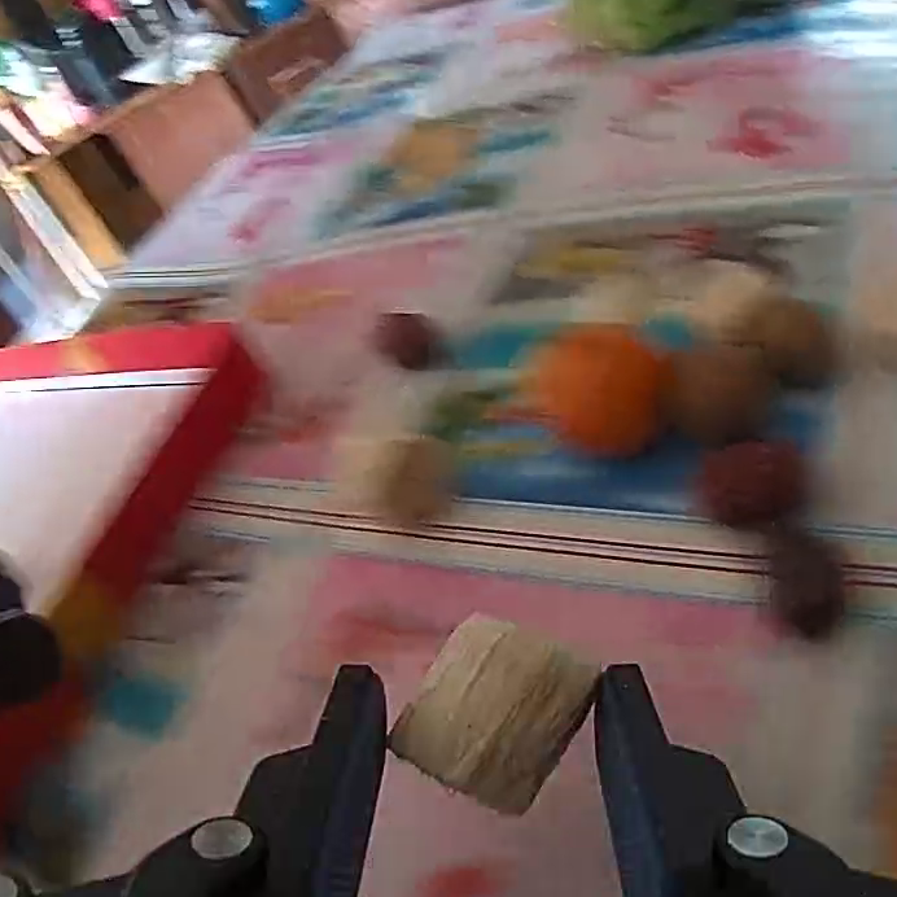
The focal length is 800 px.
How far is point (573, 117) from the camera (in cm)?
35.6
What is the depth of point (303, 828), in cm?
7.9
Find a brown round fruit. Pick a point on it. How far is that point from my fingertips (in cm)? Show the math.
Where the fingertips would meet: at (495, 699), depth ≈ 12.9 cm
Brown round fruit: at (717, 384), depth ≈ 17.6 cm
Forward = object depth - fingertip depth = 17.6 - 12.9 = 4.7 cm
Right of the fingertips ≈ 5.1 cm
Down from the fingertips ≈ -5.8 cm
Total distance = √(forward² + right² + down²) = √(4.7² + 5.1² + (-5.8)²) = 9.0 cm
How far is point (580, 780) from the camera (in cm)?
14.5
